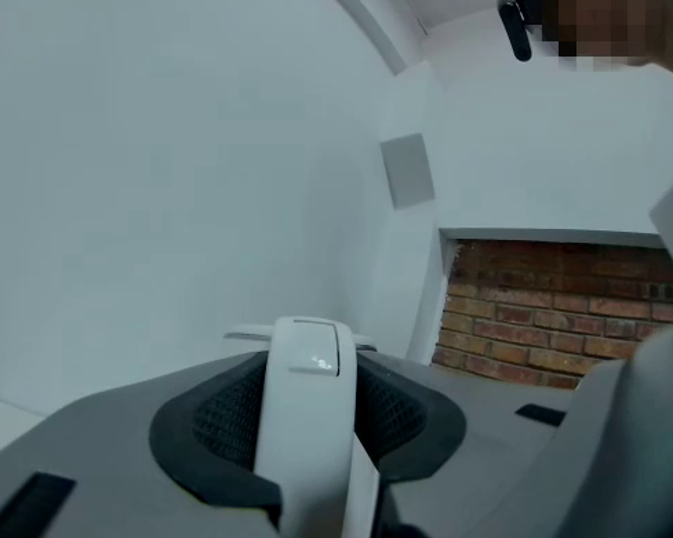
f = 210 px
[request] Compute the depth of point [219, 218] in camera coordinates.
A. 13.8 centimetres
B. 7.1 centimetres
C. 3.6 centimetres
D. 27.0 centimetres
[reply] D. 27.0 centimetres
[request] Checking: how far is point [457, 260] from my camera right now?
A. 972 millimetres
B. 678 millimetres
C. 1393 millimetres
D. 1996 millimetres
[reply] B. 678 millimetres
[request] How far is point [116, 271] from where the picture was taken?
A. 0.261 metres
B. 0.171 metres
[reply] B. 0.171 metres
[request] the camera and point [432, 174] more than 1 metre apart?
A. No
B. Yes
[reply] A. No
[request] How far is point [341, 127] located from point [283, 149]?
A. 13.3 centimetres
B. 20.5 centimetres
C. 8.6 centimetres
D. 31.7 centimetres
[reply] B. 20.5 centimetres
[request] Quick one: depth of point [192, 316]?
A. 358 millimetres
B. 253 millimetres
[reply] B. 253 millimetres
